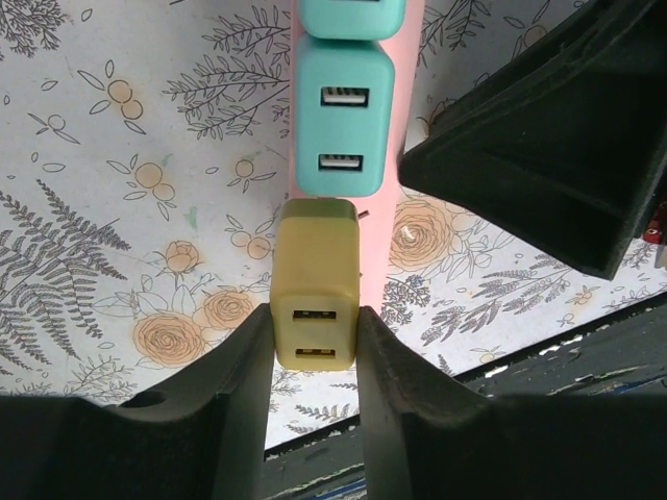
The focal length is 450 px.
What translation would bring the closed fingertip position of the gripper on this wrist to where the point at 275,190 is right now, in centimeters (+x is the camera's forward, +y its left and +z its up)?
(5.9, 2.1, 4.8)

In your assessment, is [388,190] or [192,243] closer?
[388,190]

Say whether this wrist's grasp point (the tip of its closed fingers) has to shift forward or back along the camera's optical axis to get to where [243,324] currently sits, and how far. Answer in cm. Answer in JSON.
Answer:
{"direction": "back", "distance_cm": 2.9}

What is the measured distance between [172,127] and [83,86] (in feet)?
0.121

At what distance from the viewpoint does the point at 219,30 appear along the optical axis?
6.78 inches

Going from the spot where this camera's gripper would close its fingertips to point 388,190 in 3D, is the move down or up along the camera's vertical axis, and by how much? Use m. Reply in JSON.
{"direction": "up", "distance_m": 0.044}

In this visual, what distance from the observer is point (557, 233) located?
0.471 ft

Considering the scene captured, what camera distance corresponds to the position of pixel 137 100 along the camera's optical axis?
0.183m

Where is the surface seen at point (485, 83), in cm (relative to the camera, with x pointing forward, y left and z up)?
(17.1, -5.7, 6.3)

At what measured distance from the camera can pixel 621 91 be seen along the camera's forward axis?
0.114m

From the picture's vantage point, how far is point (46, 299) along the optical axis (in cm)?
23.0

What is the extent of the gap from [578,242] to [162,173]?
0.550 ft

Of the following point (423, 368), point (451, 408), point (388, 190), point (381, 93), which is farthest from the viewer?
point (388, 190)

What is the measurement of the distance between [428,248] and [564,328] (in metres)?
0.107

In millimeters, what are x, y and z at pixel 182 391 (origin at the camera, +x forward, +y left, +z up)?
(76, 26, -24)

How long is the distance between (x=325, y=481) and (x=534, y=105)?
0.302 m

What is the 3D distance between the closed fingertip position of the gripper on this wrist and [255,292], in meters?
0.095

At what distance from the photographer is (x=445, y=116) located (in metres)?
0.189

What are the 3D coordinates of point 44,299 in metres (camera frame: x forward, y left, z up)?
(0.230, 0.152, -0.026)

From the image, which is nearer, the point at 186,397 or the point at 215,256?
the point at 186,397

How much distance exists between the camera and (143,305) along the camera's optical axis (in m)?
0.236

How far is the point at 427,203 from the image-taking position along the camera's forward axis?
0.715 feet

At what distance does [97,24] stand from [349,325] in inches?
5.84

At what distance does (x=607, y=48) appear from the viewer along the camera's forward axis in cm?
10.3

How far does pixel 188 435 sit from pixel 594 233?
0.132 m

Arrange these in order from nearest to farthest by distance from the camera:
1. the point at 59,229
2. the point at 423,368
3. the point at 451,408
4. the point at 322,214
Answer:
the point at 451,408 → the point at 423,368 → the point at 322,214 → the point at 59,229

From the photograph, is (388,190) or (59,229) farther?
(59,229)
